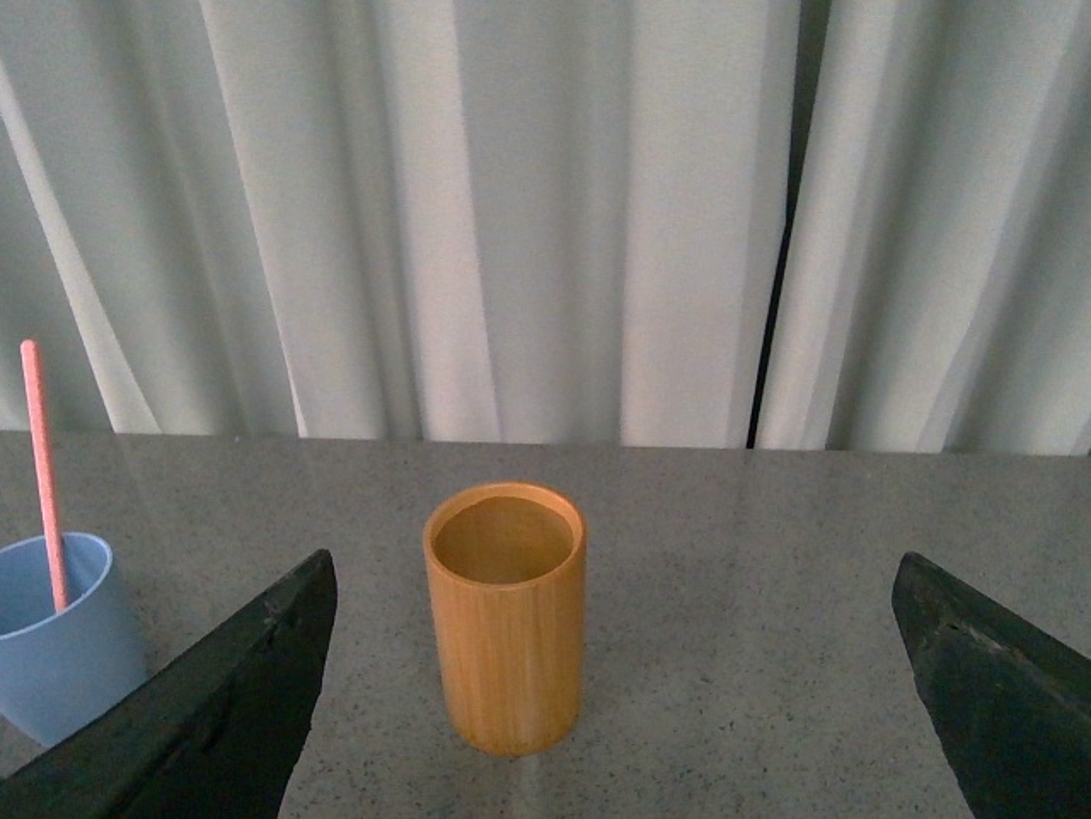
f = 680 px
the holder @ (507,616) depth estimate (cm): 31
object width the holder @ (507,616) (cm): 7
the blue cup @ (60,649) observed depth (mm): 331
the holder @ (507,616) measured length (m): 0.15
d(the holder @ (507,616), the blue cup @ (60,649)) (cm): 22
